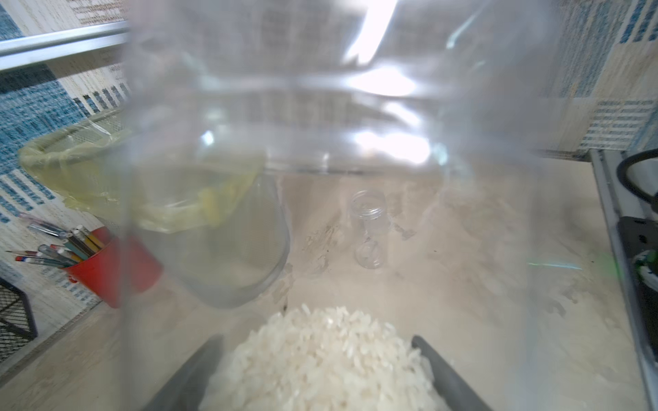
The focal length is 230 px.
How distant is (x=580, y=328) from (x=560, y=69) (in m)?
0.464

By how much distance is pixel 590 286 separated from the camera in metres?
0.294

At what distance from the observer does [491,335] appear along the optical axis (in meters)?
0.281

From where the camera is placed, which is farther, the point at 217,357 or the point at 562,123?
the point at 562,123

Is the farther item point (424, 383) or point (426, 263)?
point (426, 263)

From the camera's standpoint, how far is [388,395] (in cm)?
6.7

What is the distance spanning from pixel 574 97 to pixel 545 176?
178mm

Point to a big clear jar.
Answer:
[321, 107]

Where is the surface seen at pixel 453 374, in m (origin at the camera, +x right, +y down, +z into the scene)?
(0.041, 0.050, 0.069)

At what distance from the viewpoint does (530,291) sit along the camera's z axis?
1.009 ft

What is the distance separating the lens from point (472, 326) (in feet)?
0.963

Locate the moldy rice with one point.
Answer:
(321, 358)

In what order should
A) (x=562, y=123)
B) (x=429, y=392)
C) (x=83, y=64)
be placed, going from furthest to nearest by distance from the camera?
1. (x=562, y=123)
2. (x=83, y=64)
3. (x=429, y=392)

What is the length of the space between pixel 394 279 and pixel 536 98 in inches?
19.11

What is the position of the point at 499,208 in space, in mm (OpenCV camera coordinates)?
(325, 15, 413)

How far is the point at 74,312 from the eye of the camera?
0.439 m

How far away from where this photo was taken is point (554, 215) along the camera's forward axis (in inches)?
14.97

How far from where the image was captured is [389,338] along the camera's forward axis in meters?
0.078

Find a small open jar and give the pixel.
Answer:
[369, 213]

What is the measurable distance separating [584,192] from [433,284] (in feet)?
1.025
